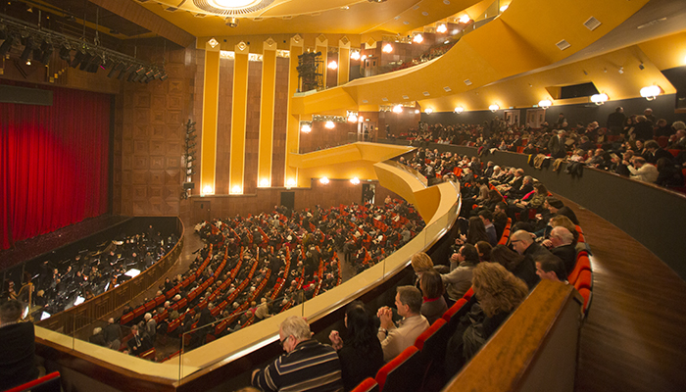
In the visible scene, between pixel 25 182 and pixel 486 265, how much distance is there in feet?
38.3

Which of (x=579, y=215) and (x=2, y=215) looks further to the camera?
(x=2, y=215)

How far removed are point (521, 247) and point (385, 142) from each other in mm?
12447

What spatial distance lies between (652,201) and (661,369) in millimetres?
2968

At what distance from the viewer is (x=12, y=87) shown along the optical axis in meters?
8.53

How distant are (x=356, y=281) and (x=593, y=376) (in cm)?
156

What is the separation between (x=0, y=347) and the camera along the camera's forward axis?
6.87 ft

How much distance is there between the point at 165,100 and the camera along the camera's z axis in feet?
43.4

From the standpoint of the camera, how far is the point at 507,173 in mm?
7492

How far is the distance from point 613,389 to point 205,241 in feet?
43.9

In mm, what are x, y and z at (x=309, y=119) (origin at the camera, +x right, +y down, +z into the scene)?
(-1544, -3513, 17641)

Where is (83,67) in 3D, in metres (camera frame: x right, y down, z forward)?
(-6.17, -3.07, 9.19)

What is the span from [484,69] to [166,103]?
33.9 ft

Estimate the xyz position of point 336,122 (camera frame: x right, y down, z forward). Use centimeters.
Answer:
(-30, -343, 1814)

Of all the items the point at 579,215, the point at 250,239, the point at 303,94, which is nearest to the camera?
the point at 579,215

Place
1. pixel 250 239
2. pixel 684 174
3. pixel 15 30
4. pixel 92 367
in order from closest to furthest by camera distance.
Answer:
1. pixel 92 367
2. pixel 684 174
3. pixel 15 30
4. pixel 250 239

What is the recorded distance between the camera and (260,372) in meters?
1.84

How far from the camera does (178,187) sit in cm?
1366

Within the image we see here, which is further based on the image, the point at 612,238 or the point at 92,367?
the point at 612,238

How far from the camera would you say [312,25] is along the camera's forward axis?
15758 millimetres

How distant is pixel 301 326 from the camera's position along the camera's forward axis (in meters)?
1.88

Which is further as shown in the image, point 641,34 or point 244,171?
point 244,171

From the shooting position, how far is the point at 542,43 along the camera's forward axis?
6.75 meters
